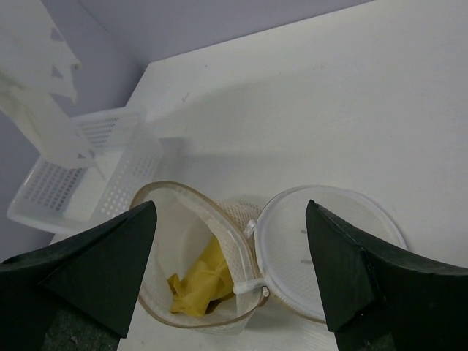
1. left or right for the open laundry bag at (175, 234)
Left.
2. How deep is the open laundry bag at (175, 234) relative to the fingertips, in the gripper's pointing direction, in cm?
Approximately 11.9 centimeters.
